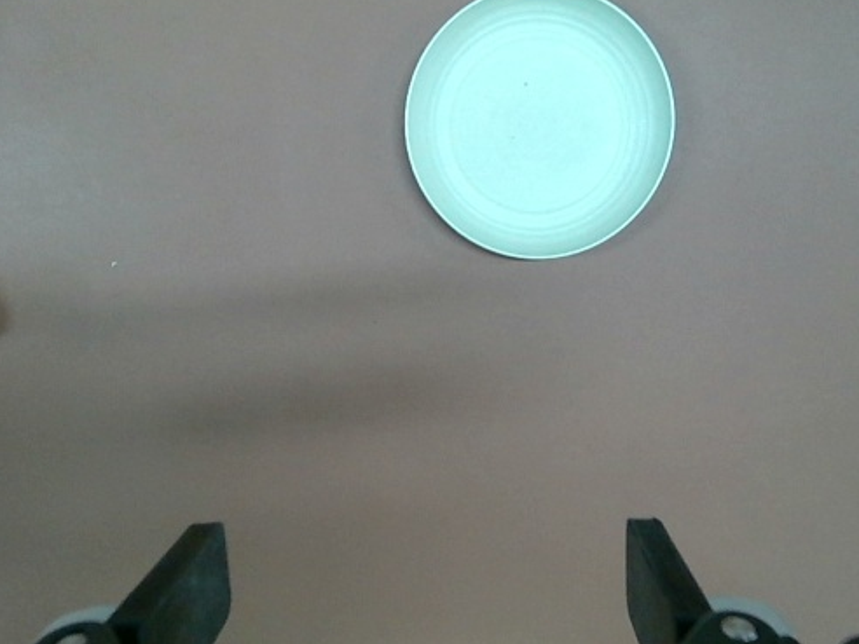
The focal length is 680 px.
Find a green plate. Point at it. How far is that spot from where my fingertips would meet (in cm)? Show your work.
Where the fingertips would meet: pixel (427, 533), depth ≈ 16.4 cm
Green plate: pixel (540, 102), depth ≈ 57.7 cm
Forward = object depth - fingertip depth = 57.7 - 16.4 = 41.3 cm
Right of the fingertips ≈ 6.9 cm
Down from the fingertips ≈ -21.8 cm
Total distance = √(forward² + right² + down²) = √(41.3² + 6.9² + (-21.8)²) = 47.2 cm
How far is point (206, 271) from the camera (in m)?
0.601
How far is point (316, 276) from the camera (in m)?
0.603
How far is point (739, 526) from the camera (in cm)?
64.1
